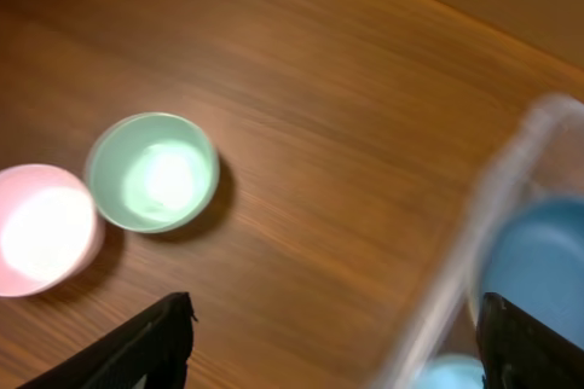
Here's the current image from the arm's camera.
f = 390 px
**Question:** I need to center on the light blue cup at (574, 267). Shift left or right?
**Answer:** right

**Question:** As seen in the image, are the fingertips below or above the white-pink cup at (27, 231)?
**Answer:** below

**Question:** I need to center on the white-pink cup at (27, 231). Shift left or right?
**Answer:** left

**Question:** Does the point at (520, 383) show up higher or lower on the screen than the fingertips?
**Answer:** lower

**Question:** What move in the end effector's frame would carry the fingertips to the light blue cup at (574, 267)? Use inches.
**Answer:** right by 9.9 in, down by 7.8 in, forward by 10.1 in

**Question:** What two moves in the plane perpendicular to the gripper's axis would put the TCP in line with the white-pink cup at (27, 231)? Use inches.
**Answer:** left by 12.2 in, down by 6.0 in

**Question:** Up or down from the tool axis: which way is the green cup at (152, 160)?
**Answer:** down

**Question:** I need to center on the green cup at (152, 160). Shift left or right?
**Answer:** left

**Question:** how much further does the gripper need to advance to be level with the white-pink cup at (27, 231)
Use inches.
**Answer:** 9.9 in

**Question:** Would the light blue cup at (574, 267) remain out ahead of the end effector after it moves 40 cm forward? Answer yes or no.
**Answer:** no

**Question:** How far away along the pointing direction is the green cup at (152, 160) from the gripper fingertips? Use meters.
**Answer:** 0.314 m

